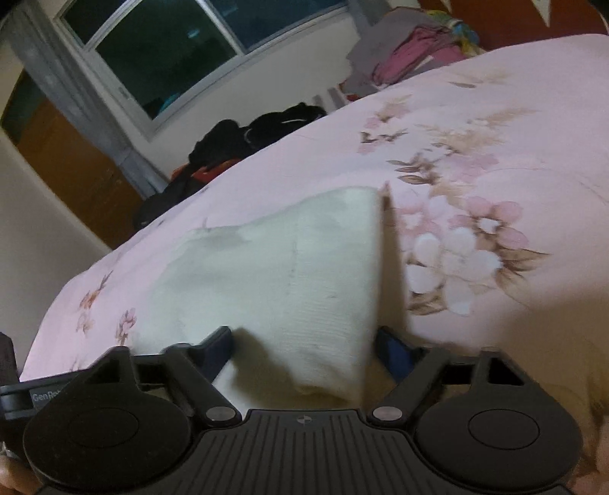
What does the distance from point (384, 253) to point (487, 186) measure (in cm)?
9.1

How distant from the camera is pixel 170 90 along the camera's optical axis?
1.535 m

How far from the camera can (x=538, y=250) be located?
0.383 ft

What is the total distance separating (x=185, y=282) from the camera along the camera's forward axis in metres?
0.185

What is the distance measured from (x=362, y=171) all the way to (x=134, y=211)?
7.915 feet

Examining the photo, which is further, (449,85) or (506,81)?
(449,85)

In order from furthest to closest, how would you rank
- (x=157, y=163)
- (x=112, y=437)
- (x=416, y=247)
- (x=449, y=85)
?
1. (x=157, y=163)
2. (x=449, y=85)
3. (x=416, y=247)
4. (x=112, y=437)

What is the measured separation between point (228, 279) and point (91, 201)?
2649 millimetres

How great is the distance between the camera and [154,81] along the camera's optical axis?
1.470 metres

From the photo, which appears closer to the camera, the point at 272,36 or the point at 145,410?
the point at 145,410

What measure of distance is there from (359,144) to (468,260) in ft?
0.617

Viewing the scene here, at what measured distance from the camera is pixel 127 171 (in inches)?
67.40

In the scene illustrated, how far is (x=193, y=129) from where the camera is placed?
1701mm

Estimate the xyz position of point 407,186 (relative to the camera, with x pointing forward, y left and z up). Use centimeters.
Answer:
(20.4, -8.2, 5.8)

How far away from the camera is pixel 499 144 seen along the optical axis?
0.574ft

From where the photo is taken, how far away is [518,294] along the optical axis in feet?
0.371

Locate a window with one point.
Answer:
[171, 50]

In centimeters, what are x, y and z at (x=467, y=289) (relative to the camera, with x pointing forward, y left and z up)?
(13.3, -8.8, -1.4)
